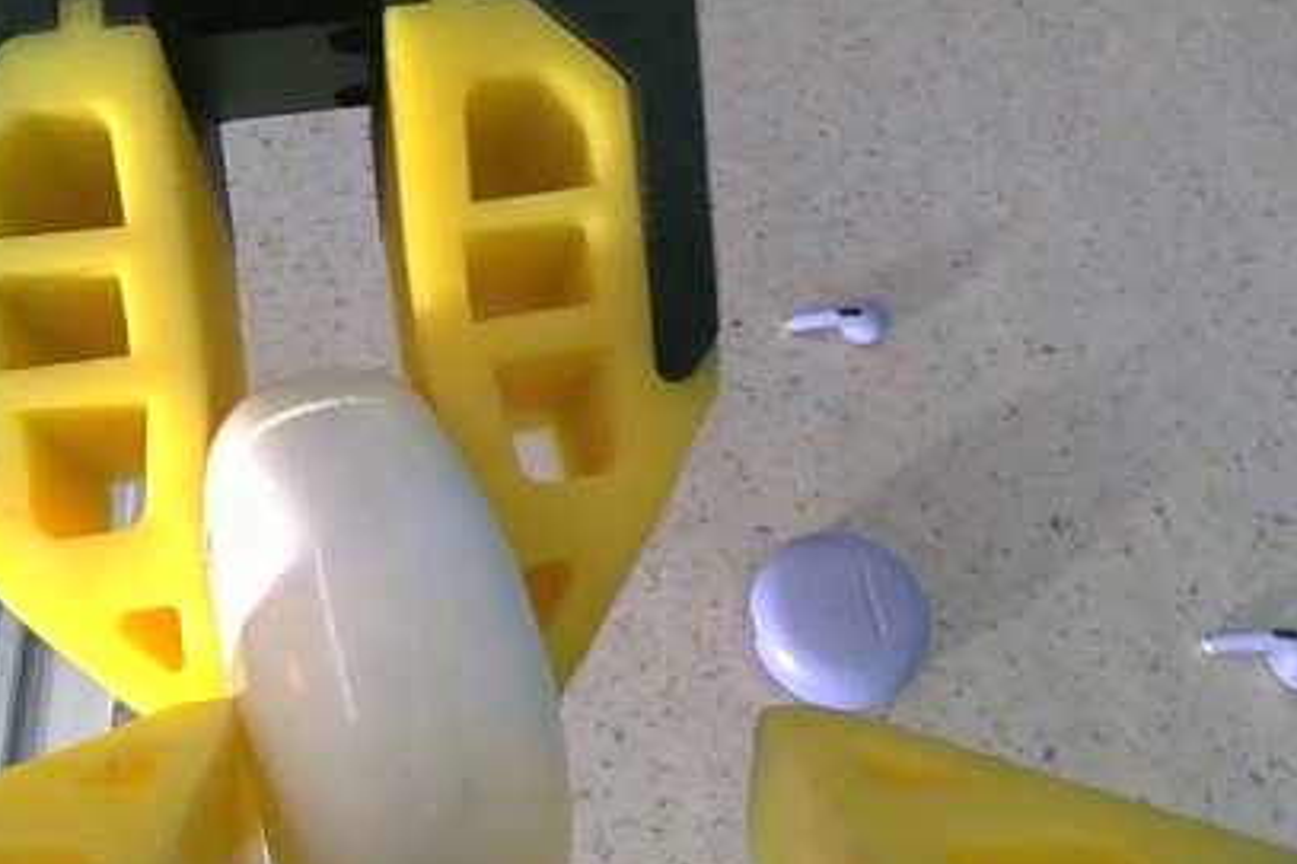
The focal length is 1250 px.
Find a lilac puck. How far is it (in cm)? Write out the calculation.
Position in the image: (839, 616)
Edges: (771, 553), (904, 686)
Apparent size = √((904 - 771)² + (686 - 553)²) = 188 px
Physical size ≈ 4.9 cm
Depth = focal length × physical size / apparent size = 1250 × 4.9 / 188 = 32.6 cm
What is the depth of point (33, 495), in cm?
9.9
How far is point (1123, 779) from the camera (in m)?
0.338
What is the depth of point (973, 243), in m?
0.439
